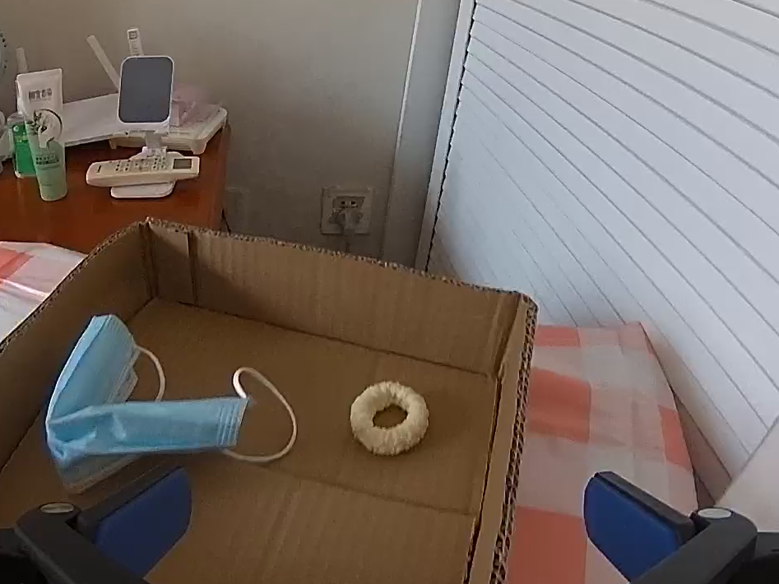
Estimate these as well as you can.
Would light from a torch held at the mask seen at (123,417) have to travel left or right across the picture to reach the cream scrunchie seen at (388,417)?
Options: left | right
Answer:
right
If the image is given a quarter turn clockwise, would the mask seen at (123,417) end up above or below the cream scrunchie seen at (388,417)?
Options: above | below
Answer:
above
